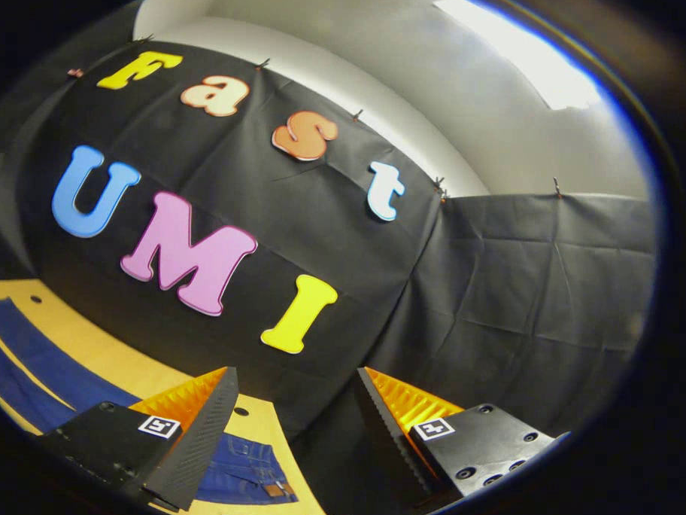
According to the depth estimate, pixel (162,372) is 20.5 inches from the camera.
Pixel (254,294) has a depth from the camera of 26.8 inches.
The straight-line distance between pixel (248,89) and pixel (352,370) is 50.5 inches.
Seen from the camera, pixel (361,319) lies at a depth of 33.9 inches.
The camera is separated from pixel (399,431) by 2.7 inches.
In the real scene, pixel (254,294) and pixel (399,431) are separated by 26.7 inches, point to point.
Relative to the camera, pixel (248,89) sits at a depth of 24.9 inches.
